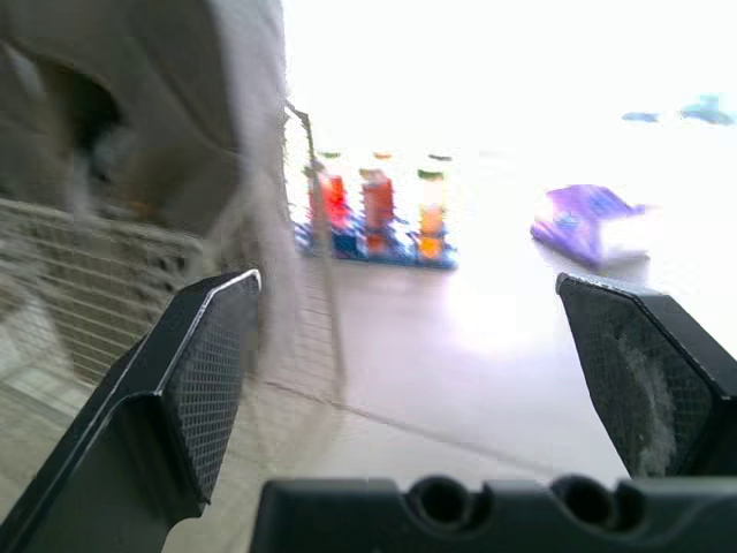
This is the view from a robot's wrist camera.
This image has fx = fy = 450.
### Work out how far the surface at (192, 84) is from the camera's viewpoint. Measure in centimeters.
18.9 centimeters.

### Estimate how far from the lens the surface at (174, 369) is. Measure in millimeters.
62 millimeters.

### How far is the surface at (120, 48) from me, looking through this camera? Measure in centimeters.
17.3 centimeters.

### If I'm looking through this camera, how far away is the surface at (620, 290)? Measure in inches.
3.1 inches.

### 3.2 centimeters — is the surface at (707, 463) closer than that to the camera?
No.

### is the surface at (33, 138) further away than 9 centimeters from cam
Yes.

